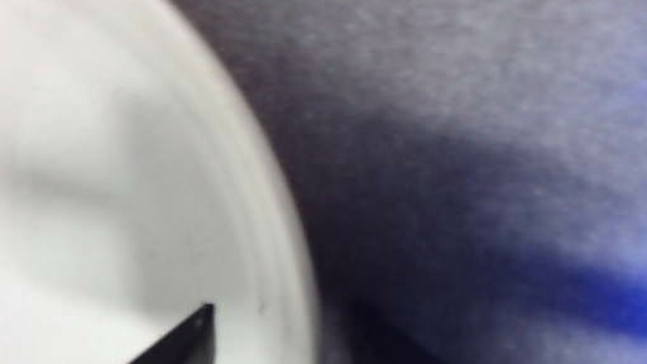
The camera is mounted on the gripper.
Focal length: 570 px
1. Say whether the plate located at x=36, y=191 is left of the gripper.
yes
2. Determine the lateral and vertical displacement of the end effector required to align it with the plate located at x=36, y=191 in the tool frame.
Shift 6.5cm to the left and 2.2cm up.
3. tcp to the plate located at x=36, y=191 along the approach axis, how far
The plate located at x=36, y=191 is 2.9cm ahead.
